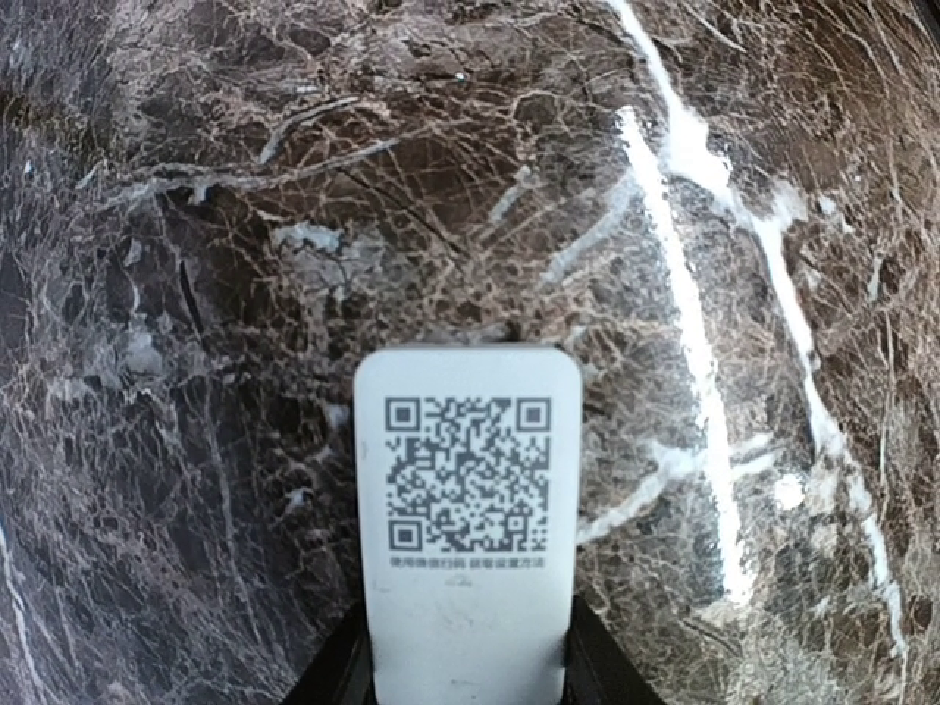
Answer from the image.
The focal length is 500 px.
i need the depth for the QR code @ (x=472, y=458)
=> ~7.5 cm
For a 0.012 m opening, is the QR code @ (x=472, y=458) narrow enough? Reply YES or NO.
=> NO
